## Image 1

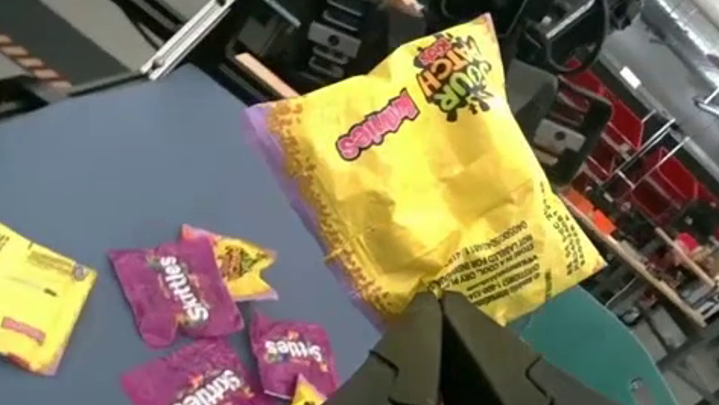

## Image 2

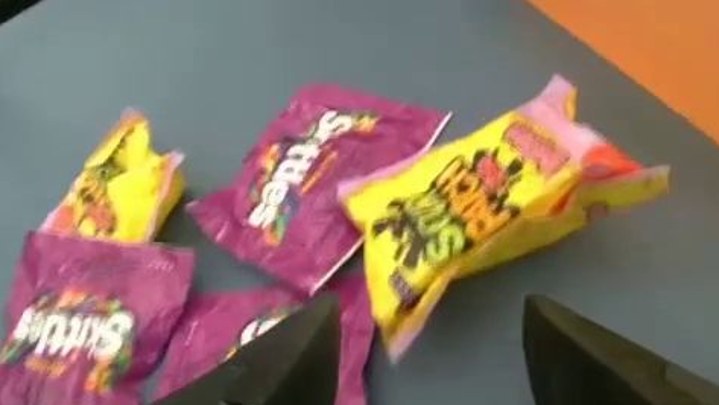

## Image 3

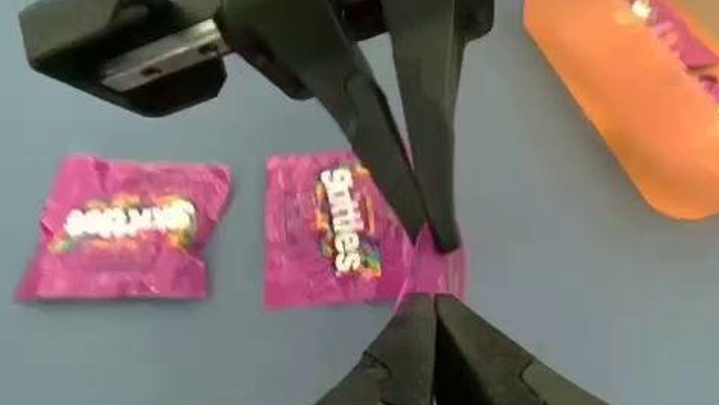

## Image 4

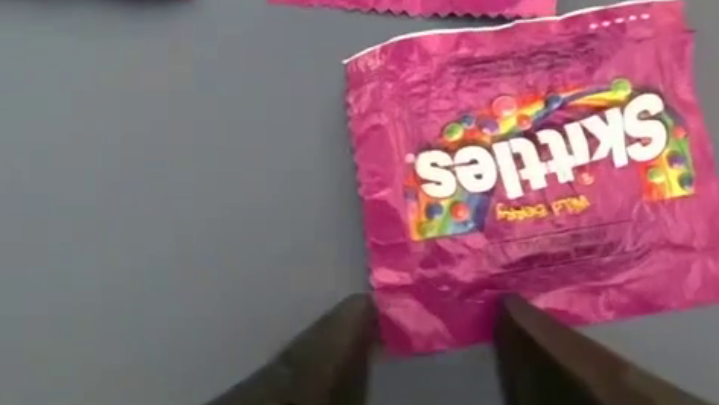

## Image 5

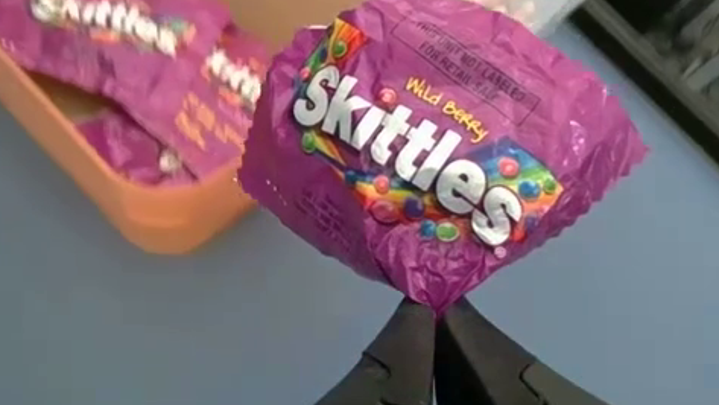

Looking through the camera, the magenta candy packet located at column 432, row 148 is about 0.10 m away.
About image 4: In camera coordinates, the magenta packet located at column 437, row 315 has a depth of 0.10 m.
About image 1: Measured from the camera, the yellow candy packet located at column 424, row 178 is 0.12 m away.
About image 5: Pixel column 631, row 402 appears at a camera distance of 0.24 m.
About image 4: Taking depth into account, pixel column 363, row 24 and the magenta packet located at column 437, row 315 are 0.07 m apart.
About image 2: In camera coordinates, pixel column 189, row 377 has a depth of 0.15 m.
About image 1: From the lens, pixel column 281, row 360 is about 0.36 m away.
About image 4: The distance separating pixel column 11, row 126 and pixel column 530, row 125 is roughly 0.12 m.
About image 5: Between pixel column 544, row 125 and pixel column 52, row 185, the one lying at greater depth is pixel column 52, row 185.
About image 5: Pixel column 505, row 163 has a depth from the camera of 0.10 m.
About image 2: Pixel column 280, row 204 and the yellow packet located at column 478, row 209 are 0.08 m apart.
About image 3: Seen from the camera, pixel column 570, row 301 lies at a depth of 0.21 m.
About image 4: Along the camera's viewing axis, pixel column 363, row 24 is 0.12 m out.
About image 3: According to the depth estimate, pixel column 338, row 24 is 0.13 m from the camera.
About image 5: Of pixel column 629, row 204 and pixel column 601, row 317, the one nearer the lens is pixel column 601, row 317.
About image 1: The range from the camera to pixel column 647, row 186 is 4.12 m.
